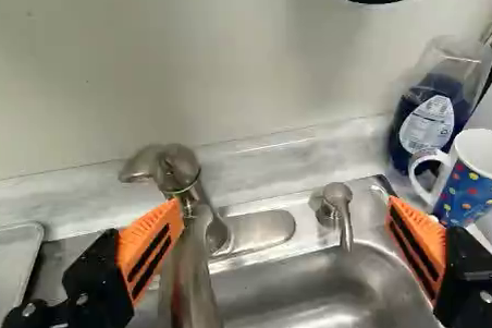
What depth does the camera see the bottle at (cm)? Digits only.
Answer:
31.1
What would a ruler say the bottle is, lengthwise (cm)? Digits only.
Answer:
20.7
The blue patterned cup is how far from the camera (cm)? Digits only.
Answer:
31.2
